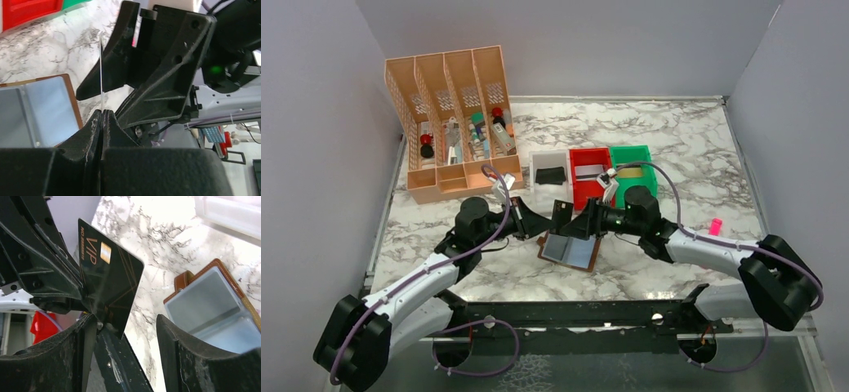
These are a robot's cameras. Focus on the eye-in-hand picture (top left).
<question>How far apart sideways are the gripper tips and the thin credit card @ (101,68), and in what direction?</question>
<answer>Estimate: 5mm to the left.</answer>
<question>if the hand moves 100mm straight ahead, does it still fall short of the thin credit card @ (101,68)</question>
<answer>no</answer>
